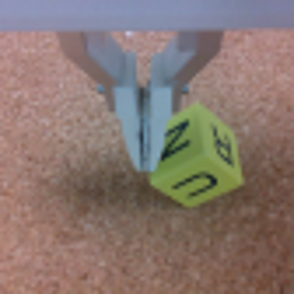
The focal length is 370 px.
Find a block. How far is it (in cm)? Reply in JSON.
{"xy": [201, 162], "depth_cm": 17.2}
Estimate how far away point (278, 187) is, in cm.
20.6
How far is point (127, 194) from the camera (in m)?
0.21
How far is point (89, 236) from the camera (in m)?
0.20
